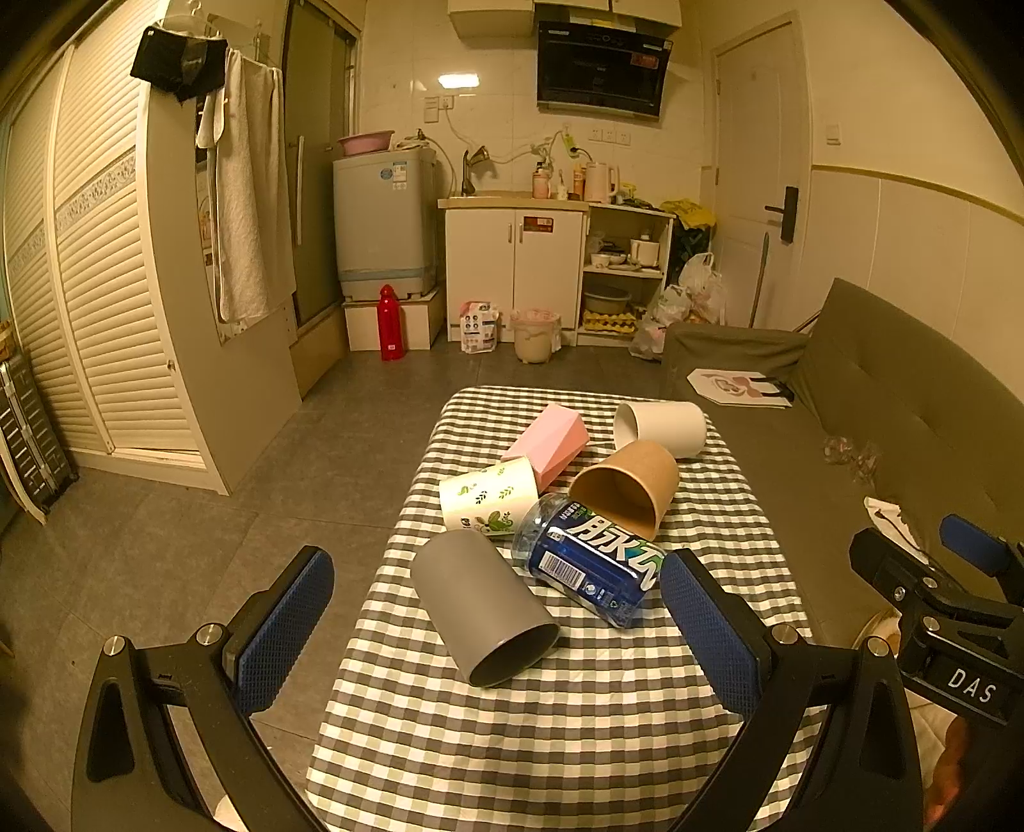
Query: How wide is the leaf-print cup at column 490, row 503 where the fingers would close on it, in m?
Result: 0.08 metres.
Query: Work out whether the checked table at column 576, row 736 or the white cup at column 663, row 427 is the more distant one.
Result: The white cup.
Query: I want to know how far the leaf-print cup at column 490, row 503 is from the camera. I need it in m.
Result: 0.32 metres.
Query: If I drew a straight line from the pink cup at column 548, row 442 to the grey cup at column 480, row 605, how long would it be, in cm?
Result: 21 centimetres.
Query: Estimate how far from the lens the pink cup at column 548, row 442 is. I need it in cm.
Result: 40 centimetres.
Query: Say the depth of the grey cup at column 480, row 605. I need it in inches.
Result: 9 inches.
